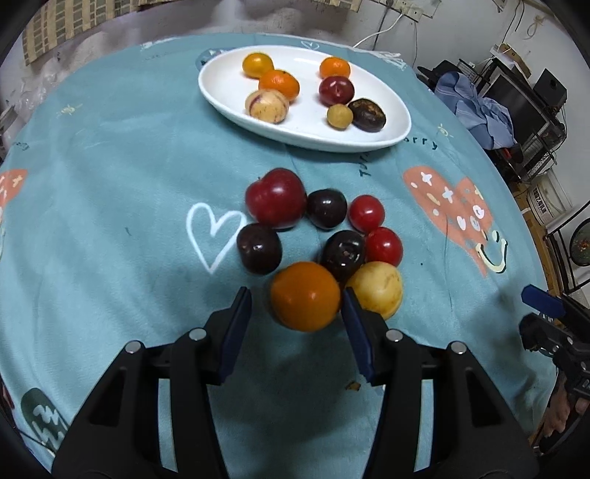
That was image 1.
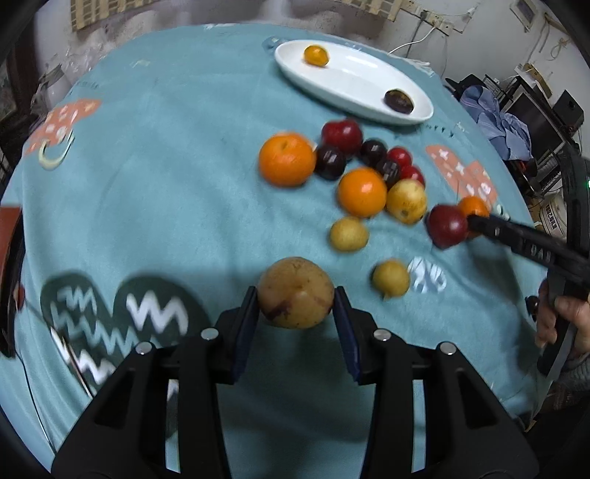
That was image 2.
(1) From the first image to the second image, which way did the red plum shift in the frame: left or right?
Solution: right
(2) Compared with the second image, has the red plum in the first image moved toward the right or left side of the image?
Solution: left
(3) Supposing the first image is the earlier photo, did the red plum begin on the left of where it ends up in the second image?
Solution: yes
